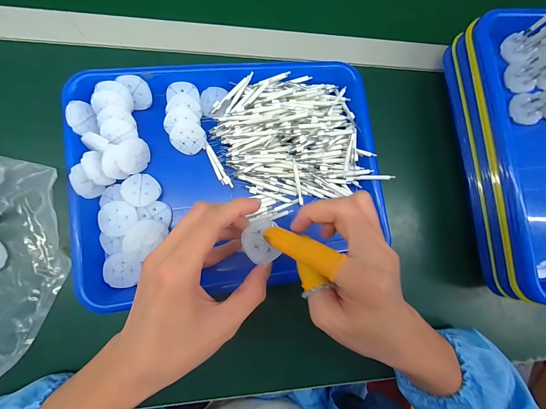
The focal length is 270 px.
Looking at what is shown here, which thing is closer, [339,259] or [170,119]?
[339,259]

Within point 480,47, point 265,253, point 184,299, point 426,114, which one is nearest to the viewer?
point 184,299

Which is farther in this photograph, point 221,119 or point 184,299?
point 221,119

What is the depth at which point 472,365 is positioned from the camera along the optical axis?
0.26 meters

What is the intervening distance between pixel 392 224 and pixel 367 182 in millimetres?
69

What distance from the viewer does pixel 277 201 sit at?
1.024 ft

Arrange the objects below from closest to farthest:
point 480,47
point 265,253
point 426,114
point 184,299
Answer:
point 184,299 → point 265,253 → point 480,47 → point 426,114

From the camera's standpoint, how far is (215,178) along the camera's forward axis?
30.5cm

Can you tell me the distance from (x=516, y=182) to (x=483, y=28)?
17.6 centimetres

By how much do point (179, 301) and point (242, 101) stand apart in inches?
8.67

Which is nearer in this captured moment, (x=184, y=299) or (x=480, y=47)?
(x=184, y=299)

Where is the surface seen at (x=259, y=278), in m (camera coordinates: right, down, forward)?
(-0.011, 0.059, 0.213)

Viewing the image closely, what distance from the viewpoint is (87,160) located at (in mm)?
260

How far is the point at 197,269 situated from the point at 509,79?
40.4cm

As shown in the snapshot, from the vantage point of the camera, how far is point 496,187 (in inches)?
11.71

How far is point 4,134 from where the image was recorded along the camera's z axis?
28.2 cm

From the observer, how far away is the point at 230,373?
1.048ft

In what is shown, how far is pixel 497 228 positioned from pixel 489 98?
145 mm

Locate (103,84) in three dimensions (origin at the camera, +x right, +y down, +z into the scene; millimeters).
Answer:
(-173, -122, 273)

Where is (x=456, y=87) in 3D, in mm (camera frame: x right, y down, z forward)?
(229, -146, 334)

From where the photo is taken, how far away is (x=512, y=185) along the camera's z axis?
0.28m

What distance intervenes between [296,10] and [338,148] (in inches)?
42.96

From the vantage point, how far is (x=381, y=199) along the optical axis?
31.3 cm
